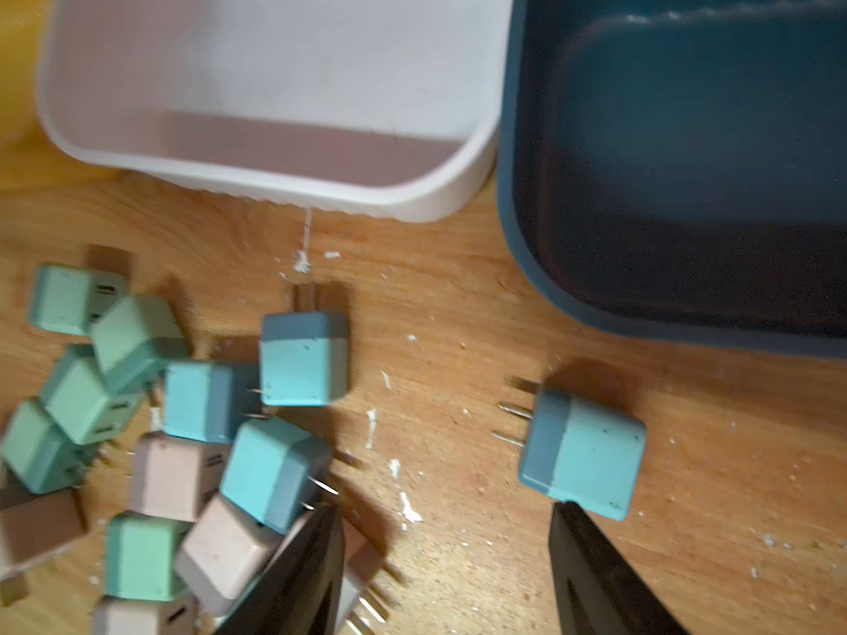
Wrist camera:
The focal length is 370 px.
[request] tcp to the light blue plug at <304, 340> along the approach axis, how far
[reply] 10.3 centimetres
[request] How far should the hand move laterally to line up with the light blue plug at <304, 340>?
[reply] Left: 7.4 centimetres
